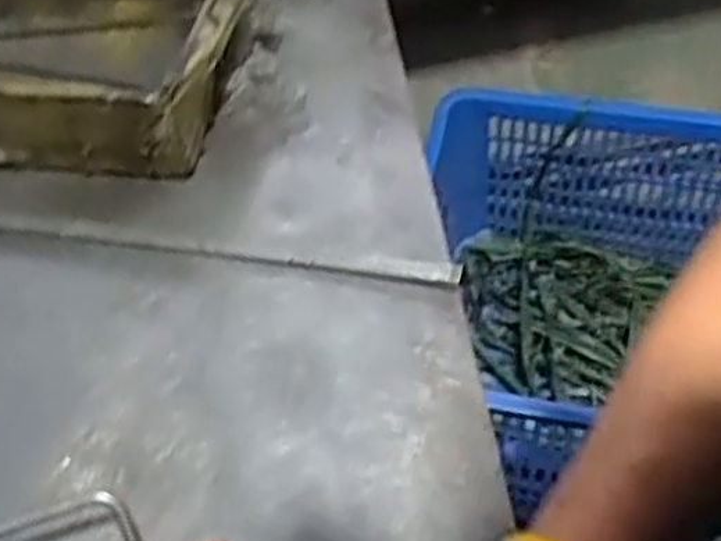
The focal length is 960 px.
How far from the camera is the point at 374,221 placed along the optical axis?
54.9 centimetres

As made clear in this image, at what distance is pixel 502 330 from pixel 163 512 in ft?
2.703

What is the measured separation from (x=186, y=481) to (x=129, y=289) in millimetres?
117

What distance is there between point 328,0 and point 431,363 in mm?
262

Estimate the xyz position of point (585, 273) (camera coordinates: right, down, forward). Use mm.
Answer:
(291, 3, 1250)

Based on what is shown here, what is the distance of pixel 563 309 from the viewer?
123.5 cm

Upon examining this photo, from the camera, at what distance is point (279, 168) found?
0.574 metres

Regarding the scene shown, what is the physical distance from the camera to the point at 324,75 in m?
0.597

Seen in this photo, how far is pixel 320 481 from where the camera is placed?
0.463 metres

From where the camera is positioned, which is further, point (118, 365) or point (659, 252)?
point (659, 252)

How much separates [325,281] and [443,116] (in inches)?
25.73

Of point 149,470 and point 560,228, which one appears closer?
point 149,470

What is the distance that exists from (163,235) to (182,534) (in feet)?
0.549

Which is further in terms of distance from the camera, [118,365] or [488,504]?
[118,365]

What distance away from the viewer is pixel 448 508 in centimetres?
45.8

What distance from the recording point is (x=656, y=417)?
1.137 ft

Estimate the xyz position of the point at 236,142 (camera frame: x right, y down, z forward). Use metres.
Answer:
(-0.076, -0.079, 0.583)

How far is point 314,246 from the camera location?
0.536 m

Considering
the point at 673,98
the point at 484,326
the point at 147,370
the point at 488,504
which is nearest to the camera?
the point at 488,504

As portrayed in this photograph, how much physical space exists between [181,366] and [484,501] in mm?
168

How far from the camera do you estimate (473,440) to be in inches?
18.79

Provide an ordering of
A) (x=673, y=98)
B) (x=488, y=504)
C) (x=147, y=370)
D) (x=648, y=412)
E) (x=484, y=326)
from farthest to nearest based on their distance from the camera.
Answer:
1. (x=673, y=98)
2. (x=484, y=326)
3. (x=147, y=370)
4. (x=488, y=504)
5. (x=648, y=412)

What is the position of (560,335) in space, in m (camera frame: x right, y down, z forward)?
(0.244, 0.078, 1.185)
